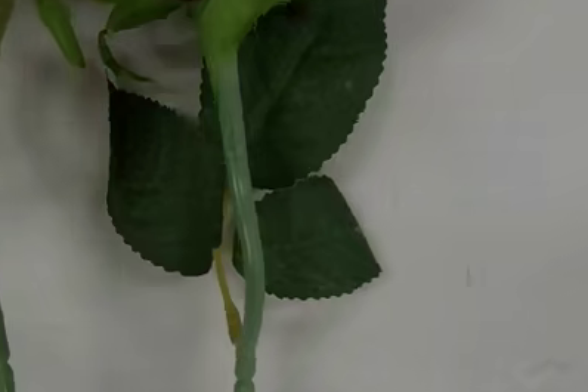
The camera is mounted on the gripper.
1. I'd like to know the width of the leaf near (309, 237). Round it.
3 centimetres
